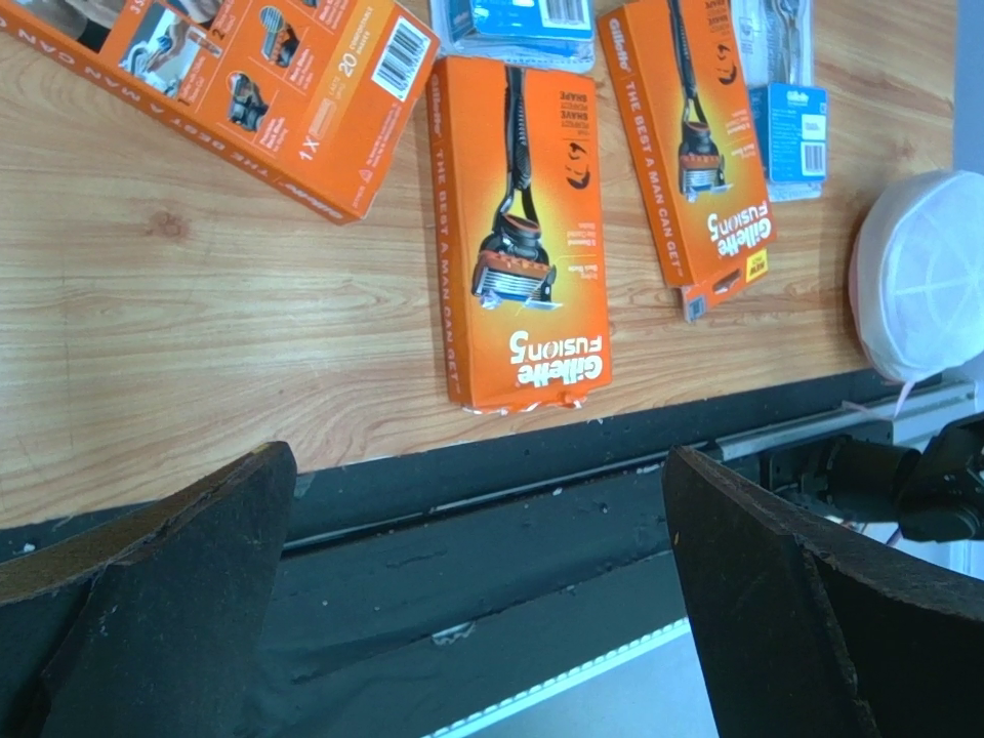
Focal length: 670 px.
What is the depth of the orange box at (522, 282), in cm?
34.9
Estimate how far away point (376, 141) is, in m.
0.302
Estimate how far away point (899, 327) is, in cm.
52.8
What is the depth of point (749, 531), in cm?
10.1
